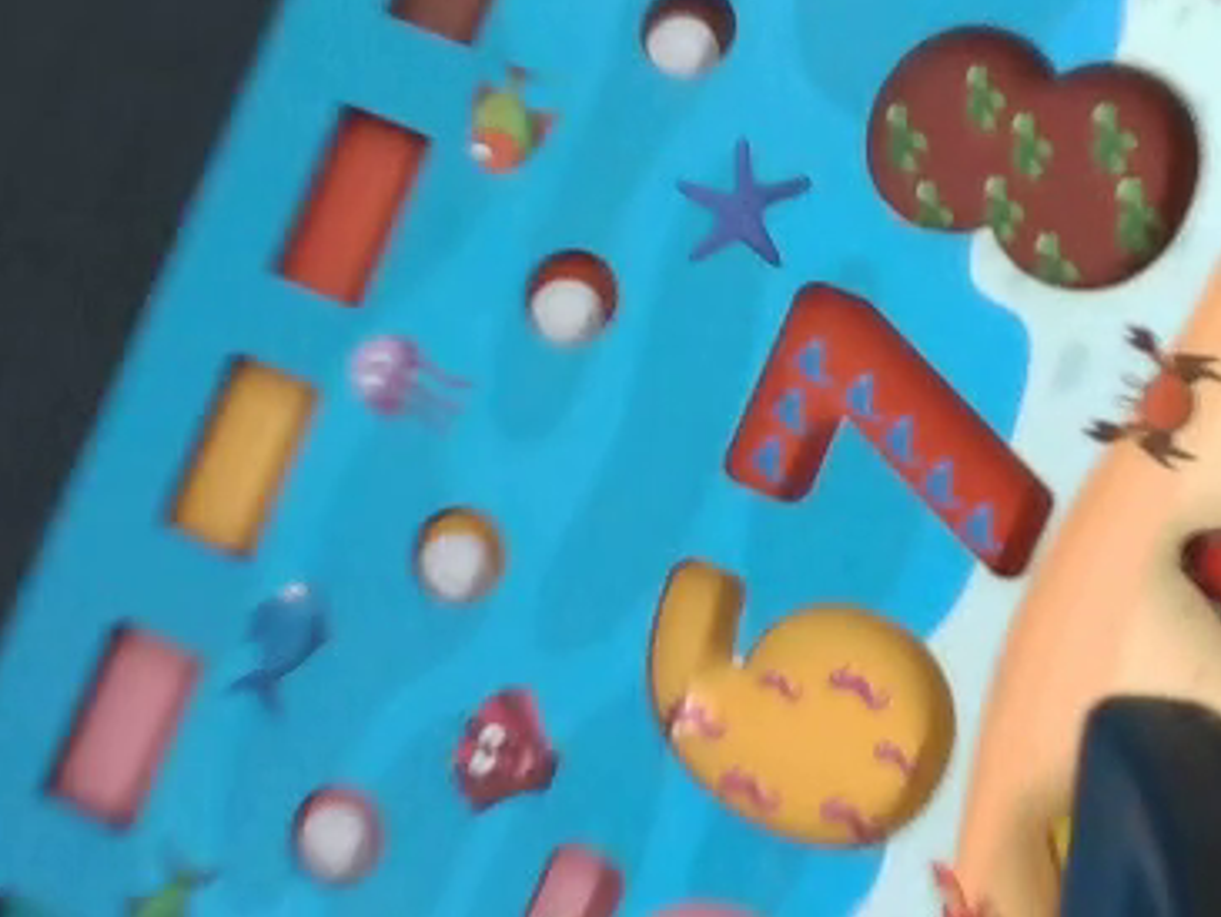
distance camera the yellow block seen at [259, 416]
a. 270 mm
b. 155 mm
a
How wide should I open the fingers to get around the yellow block seen at [259, 416]?
12 mm
What would the yellow block seen at [259, 416] measure tip to tip?
a. 24 mm
b. 40 mm
a
